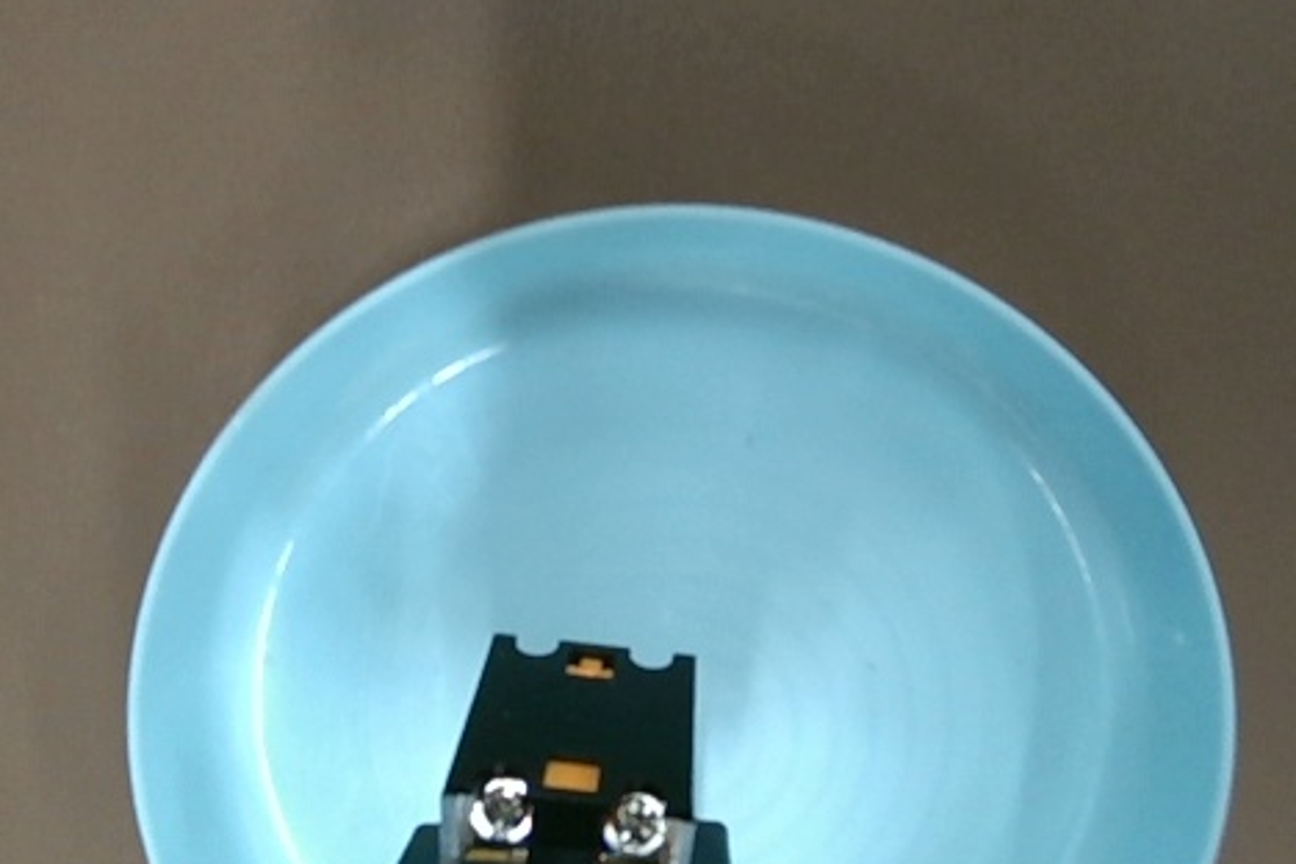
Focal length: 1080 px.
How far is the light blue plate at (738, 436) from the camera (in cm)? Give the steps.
Real span ≈ 17.5 cm
Edge pixels: (152, 577), (1226, 651)
Span in pixels = √((1226 − 152)² + (651 − 577)²) = 1077 px
Distance from the camera = focal length × real span ÷ span in pixels = 1080 × 17.5 ÷ 1077 = 17.5 cm
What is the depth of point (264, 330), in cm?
18.5
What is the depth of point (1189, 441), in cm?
18.6
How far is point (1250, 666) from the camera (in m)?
0.195
